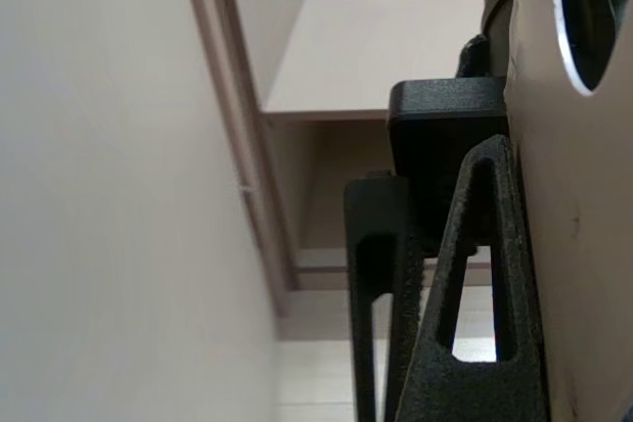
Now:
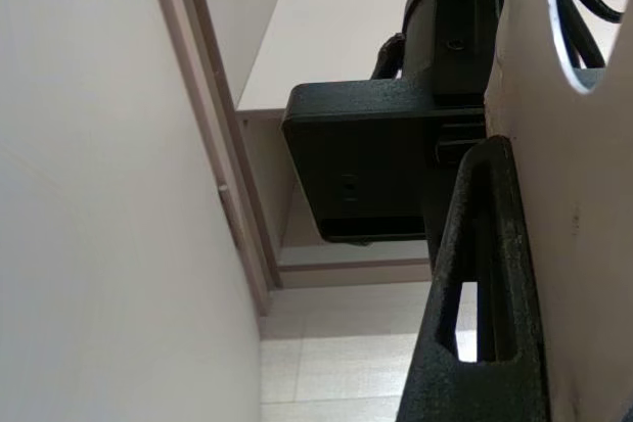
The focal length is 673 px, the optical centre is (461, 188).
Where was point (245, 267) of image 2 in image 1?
[266, 268]
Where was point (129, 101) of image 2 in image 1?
[161, 101]
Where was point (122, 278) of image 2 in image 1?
[151, 277]
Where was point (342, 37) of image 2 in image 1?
[367, 41]
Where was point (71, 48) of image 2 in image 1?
[109, 47]
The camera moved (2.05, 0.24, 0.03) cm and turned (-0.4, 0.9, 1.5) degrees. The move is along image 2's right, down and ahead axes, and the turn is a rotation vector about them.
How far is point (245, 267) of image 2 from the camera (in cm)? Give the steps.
In image 1: (266, 268)
Lens distortion: small
With the camera's turn undone = (266, 268) rotated by (0.4, -0.9, -1.5) degrees = (257, 269)
Disparity in x = 257 - 245 = 12 px
Pixels from centre = 257 - 461 = -204 px
Depth = (focal length × move right - pixels from centre × move ahead) / disparity = (673 × 2.05 - (-204) × 0.03) / 12 = (1379.65 - (-6.12)) / 12 = 1385.77 / 12 = 115.5 cm
